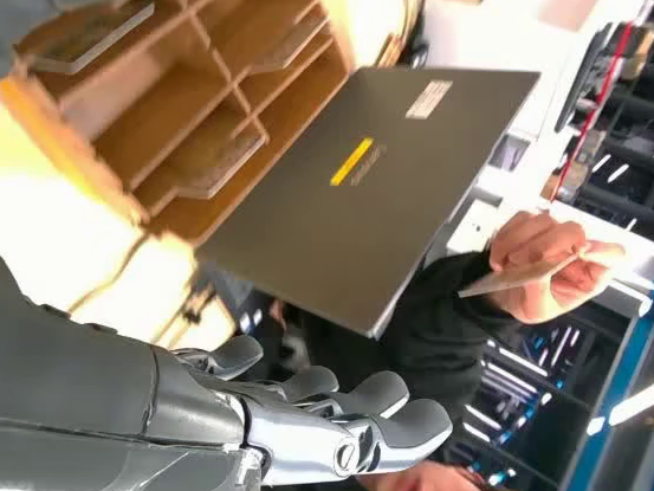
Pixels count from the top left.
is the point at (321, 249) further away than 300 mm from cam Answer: Yes.
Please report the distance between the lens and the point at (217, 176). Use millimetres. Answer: ~302 mm.
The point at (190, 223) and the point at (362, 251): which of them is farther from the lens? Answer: The point at (362, 251).
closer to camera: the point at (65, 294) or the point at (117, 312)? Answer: The point at (65, 294).
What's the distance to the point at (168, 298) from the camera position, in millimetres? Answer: ~571 mm.
